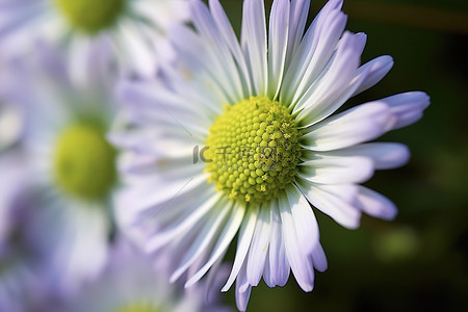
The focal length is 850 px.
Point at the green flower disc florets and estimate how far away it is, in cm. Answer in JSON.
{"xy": [253, 150], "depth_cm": 9.6}
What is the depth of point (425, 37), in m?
0.126
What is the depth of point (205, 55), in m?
0.104
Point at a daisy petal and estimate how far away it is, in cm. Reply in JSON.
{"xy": [372, 153], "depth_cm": 8.5}
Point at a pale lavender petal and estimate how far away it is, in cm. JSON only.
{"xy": [349, 127], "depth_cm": 8.5}
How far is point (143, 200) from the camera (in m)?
0.109
